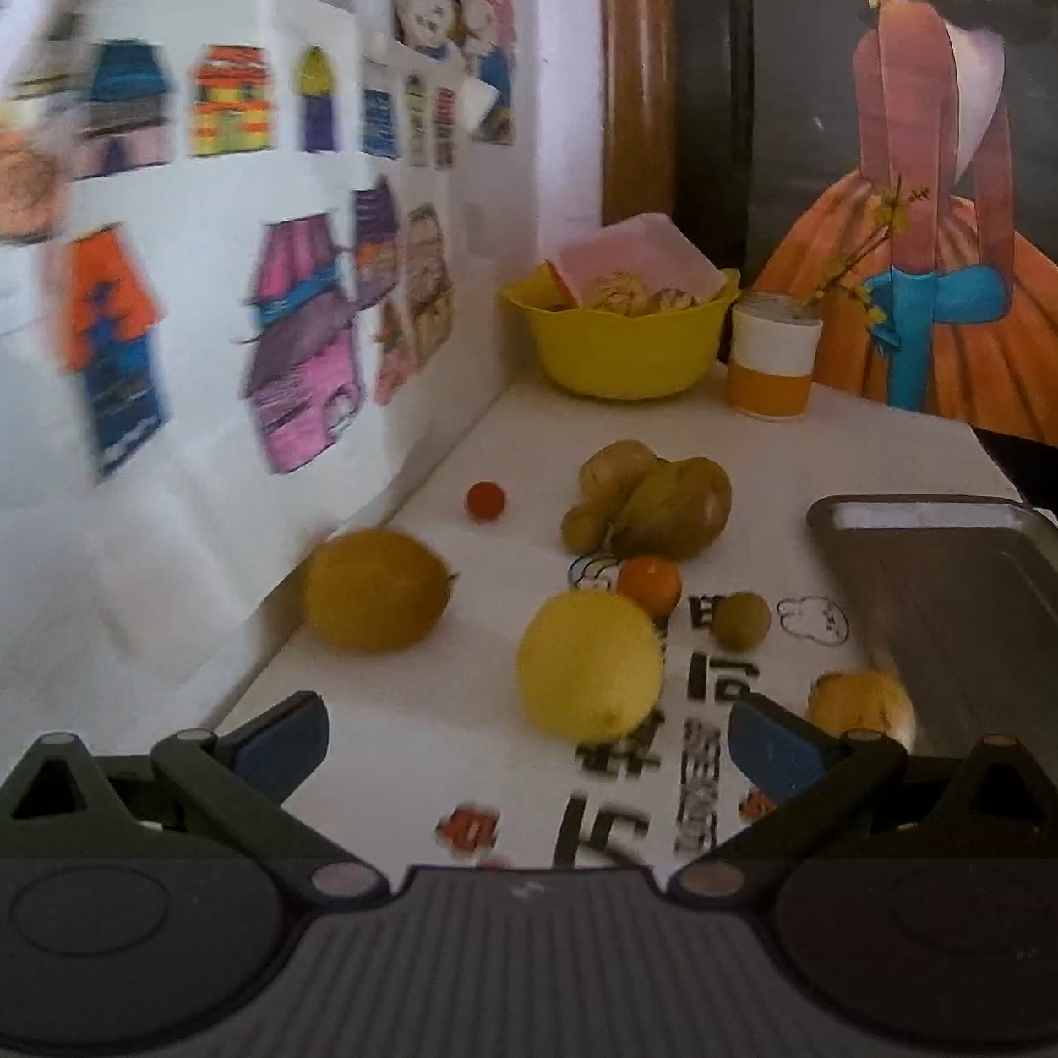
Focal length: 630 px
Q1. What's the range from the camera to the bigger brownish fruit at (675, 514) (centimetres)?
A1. Looks like 32.1 cm.

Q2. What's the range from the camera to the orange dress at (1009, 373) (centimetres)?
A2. Looks like 71.3 cm.

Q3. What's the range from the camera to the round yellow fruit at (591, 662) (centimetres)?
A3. Looks like 21.7 cm.

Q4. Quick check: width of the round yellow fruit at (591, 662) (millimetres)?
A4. 54 mm wide.

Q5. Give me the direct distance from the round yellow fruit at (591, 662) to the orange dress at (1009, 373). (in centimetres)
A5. About 91.1 cm, straight-line.

